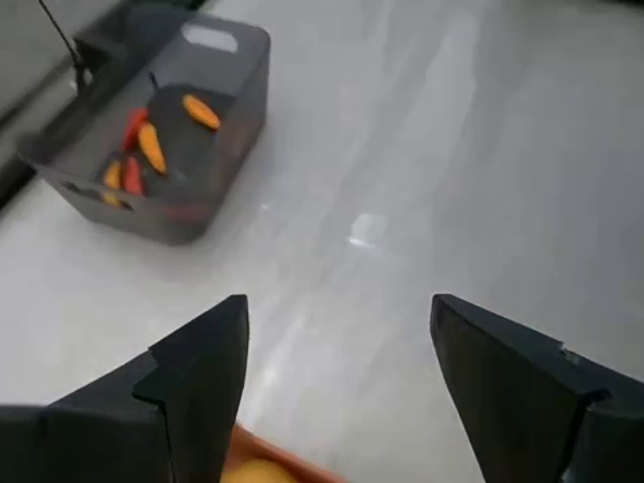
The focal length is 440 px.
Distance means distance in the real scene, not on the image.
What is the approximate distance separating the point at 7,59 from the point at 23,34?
0.595 ft

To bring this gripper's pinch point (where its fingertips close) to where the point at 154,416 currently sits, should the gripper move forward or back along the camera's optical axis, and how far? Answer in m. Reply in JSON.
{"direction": "back", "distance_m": 0.054}

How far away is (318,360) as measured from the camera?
12.32 inches

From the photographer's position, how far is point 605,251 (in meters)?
0.368

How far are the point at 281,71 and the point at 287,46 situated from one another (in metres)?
0.044

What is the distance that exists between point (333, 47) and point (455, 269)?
0.957 feet

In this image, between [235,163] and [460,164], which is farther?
[460,164]

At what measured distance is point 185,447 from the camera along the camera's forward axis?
66 millimetres

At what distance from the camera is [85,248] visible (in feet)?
1.151

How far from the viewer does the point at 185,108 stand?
0.423 metres

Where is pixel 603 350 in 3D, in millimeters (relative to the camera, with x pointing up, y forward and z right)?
(-80, 325, 205)

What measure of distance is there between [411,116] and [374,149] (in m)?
0.060

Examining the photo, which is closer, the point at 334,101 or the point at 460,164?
the point at 460,164

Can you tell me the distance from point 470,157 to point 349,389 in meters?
0.245

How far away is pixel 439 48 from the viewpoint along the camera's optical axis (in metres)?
0.495

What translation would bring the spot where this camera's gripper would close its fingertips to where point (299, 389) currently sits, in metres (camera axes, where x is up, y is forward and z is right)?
(-0.083, 0.192, -0.020)

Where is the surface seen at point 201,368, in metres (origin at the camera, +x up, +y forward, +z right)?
(-0.021, 0.072, -0.020)

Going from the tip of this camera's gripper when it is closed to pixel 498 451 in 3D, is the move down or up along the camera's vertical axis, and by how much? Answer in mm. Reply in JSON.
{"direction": "down", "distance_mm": 18}

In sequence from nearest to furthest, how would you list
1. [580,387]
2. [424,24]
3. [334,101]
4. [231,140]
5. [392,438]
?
[580,387]
[392,438]
[231,140]
[334,101]
[424,24]

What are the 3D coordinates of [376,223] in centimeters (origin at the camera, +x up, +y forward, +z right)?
(1.5, 37.4, 4.6)

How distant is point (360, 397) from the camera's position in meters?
0.301

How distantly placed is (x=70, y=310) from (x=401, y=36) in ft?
1.455

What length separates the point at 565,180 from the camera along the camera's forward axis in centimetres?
40.5

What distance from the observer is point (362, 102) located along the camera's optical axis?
447mm

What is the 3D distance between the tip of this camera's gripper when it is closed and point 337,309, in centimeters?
22.6

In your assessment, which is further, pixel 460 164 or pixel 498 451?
pixel 460 164

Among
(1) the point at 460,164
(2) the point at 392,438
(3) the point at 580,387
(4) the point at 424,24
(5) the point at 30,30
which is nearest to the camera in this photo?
(3) the point at 580,387
